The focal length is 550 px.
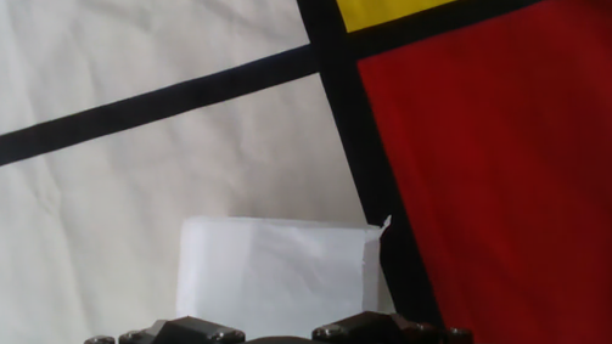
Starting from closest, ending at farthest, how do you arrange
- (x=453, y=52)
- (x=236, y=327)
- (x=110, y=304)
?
1. (x=236, y=327)
2. (x=110, y=304)
3. (x=453, y=52)

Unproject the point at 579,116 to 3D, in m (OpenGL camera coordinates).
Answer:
(0.185, 0.038, -0.380)

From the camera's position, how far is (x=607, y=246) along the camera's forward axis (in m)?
0.37

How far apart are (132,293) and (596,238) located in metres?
0.31

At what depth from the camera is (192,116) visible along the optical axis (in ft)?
1.22

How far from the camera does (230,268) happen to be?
25.9cm

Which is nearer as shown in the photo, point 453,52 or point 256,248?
point 256,248

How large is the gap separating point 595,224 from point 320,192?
0.18 m

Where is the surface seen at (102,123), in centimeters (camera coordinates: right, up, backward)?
(-13.7, 3.3, -36.7)

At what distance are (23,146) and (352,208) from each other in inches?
8.79

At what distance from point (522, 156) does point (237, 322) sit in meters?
0.23

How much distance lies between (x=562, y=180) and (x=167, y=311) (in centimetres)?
27.5

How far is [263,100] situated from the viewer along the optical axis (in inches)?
14.72

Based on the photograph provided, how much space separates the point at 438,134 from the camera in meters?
0.38

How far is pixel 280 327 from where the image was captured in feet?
0.83

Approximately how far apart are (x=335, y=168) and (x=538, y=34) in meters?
0.17

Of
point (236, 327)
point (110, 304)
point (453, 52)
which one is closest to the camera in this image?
point (236, 327)

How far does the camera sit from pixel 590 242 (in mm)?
370

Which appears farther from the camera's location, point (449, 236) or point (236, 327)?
point (449, 236)

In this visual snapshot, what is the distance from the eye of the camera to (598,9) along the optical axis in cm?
39.0

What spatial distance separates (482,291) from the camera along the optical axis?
363mm

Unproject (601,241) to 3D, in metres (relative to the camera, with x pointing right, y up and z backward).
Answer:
(0.194, -0.045, -0.370)

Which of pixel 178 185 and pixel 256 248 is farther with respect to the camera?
pixel 178 185
